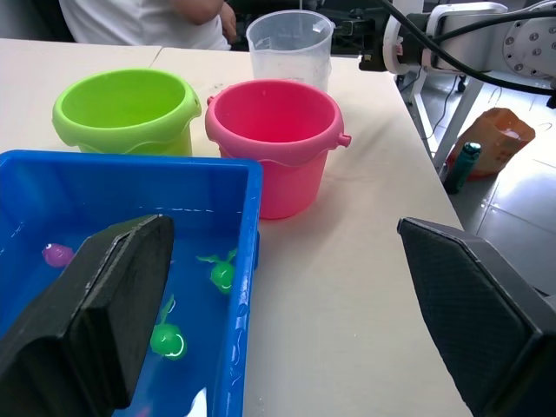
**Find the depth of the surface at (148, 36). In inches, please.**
32.5 in or so.

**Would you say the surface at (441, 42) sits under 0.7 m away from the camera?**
yes

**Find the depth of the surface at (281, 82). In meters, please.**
About 0.328 m from the camera.

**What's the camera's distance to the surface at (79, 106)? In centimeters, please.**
Looks like 30.9 cm.

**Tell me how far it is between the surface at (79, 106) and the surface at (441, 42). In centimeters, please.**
Roughly 33.9 cm.

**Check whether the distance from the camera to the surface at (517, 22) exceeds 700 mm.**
no

